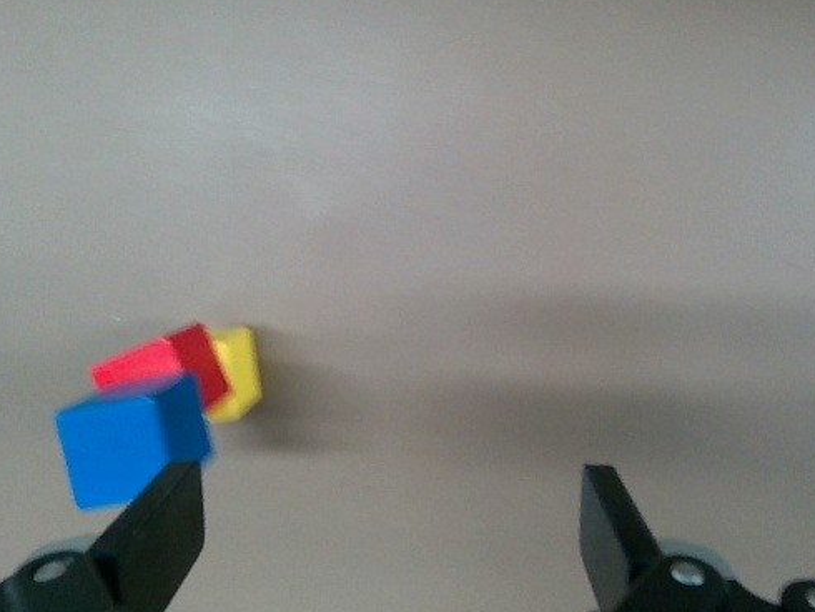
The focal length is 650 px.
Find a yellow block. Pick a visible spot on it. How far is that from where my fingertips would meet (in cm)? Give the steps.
Where the fingertips would meet: at (399, 481), depth ≈ 16.4 cm
Yellow block: at (232, 343), depth ≈ 42.7 cm
Forward = object depth - fingertip depth = 42.7 - 16.4 = 26.3 cm
Right of the fingertips ≈ -12.8 cm
Down from the fingertips ≈ 0.4 cm
Straight-line distance = √(forward² + right² + down²) = √(26.3² + (-12.8)² + 0.4²) = 29.3 cm
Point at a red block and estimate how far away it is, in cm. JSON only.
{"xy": [183, 351], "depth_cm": 36.6}
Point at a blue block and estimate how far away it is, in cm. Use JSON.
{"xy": [122, 434], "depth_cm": 30.6}
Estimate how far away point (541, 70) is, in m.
0.428
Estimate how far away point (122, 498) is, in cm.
30.8
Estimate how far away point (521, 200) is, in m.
0.436
